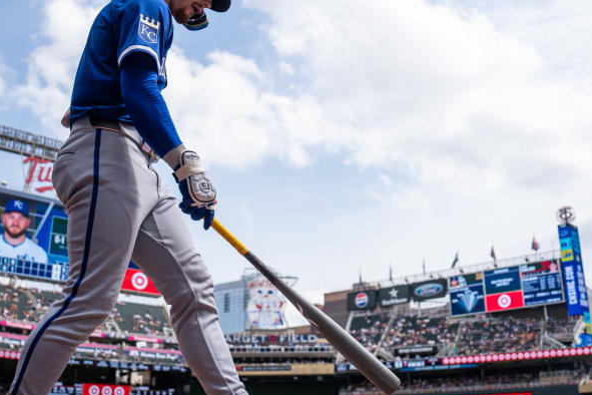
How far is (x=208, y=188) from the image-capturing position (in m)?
3.09

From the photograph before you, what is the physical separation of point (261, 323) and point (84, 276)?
45.3 m

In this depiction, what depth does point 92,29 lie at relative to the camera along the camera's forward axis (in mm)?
3368

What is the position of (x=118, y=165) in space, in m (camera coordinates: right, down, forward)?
(-0.90, -0.16, 3.10)

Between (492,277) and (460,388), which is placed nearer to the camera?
(460,388)

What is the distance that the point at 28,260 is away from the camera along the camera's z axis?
37.8 m

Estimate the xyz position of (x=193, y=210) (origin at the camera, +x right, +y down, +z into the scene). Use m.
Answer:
(-0.52, 0.07, 3.12)

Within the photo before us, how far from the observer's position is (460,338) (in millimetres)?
42893

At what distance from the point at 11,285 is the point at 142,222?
1686 inches

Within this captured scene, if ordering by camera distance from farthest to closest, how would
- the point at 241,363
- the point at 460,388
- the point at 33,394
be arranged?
the point at 241,363, the point at 460,388, the point at 33,394

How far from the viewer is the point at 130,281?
3976 cm

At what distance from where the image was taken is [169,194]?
136 inches

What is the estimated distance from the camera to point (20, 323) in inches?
1469

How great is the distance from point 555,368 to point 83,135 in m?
41.0

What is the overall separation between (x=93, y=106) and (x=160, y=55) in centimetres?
45

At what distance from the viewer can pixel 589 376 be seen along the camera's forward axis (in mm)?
32697

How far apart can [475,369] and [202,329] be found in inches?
1568

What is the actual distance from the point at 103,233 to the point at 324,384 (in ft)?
134

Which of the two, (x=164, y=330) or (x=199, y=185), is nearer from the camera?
(x=199, y=185)

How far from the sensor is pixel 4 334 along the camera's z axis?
3536cm

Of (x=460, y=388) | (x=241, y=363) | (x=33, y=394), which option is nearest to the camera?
(x=33, y=394)

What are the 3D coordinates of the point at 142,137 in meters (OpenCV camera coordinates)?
(-0.81, -0.31, 3.23)
